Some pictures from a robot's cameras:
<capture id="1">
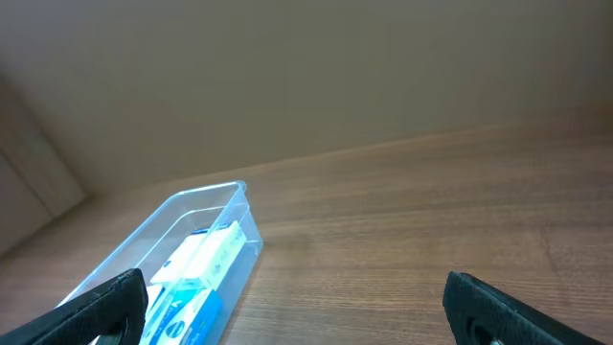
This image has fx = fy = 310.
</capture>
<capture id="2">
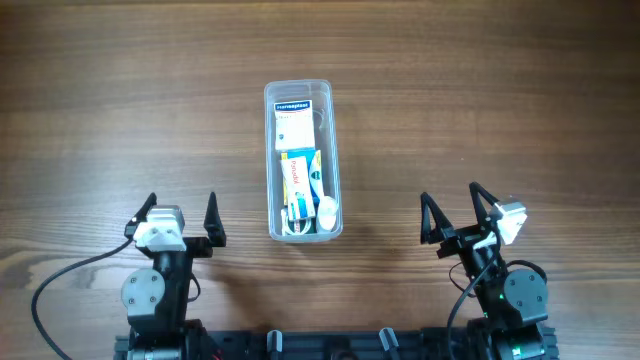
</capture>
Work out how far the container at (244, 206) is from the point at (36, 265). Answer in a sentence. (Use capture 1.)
Measured in 3D, the distance from the container at (244, 206) to the point at (36, 265) is 556 mm.
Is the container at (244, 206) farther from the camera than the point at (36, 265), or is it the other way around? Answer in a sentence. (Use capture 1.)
Of the container at (244, 206) and the point at (36, 265), the camera is farther from the point at (36, 265).
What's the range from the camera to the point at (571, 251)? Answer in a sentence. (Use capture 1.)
The point at (571, 251) lies at roughly 278 mm from the camera.
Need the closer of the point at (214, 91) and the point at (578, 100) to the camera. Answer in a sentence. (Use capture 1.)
Of the point at (214, 91) and the point at (578, 100), the one in front from the camera's view is the point at (578, 100).
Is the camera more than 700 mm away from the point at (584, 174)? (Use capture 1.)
no
